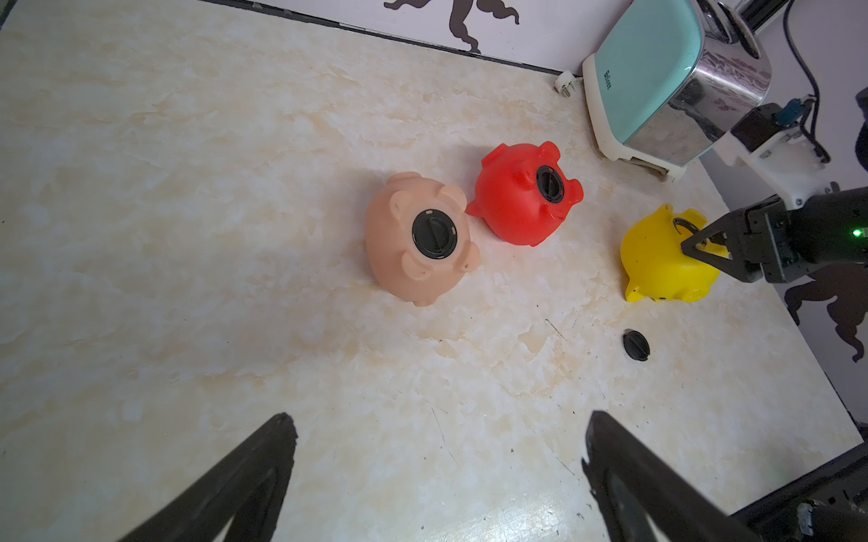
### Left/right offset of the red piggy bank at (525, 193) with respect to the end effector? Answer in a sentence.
Centering the tool tip on the red piggy bank at (525, 193) calls for a sideways translation of 9.5 centimetres to the right.

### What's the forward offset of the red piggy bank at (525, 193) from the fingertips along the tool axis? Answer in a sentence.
The along-axis distance from the fingertips to the red piggy bank at (525, 193) works out to 26.1 centimetres.

